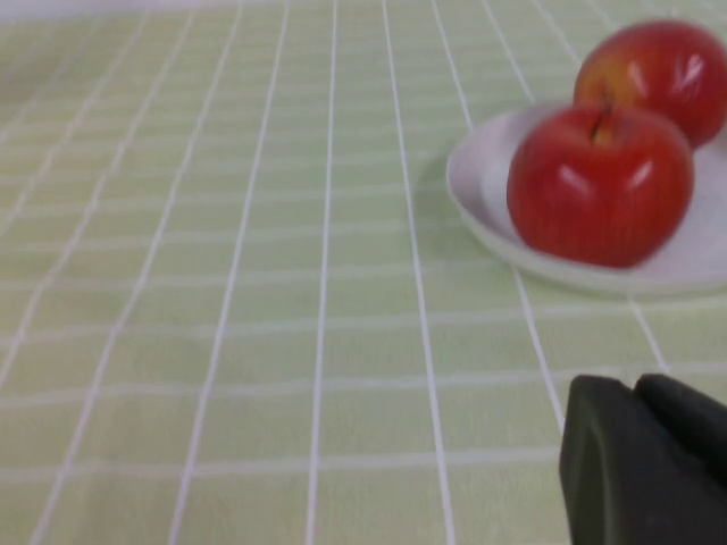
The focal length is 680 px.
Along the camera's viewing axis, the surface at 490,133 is 0.423 m out.
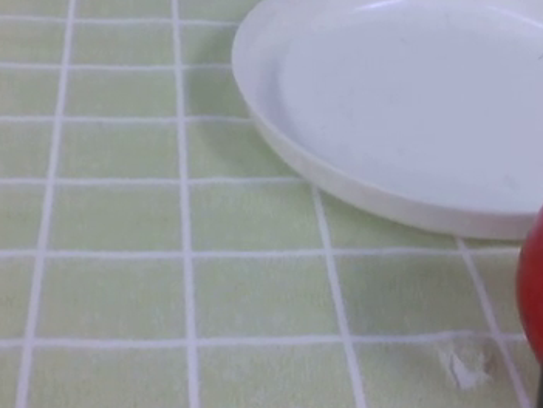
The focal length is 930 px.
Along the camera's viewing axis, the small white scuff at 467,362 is 0.285 m out.
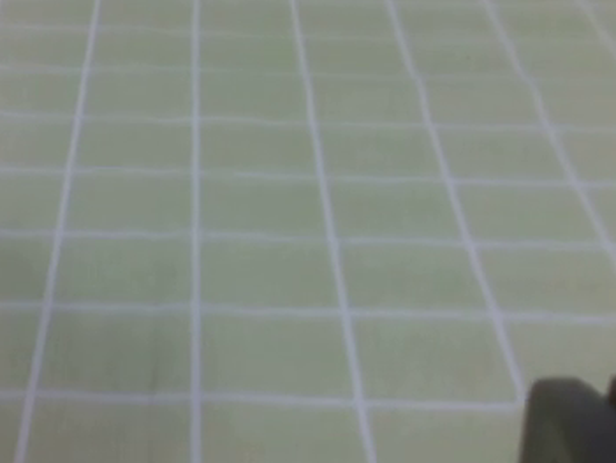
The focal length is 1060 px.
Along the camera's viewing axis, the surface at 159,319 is 0.349 m out.
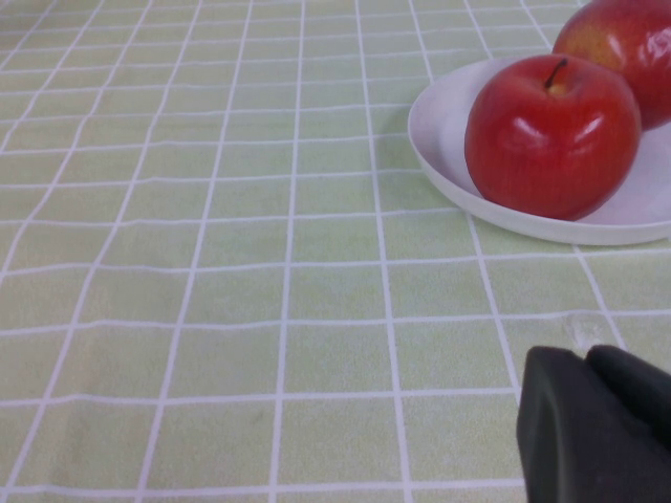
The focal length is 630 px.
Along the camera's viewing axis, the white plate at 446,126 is 0.403 m out.
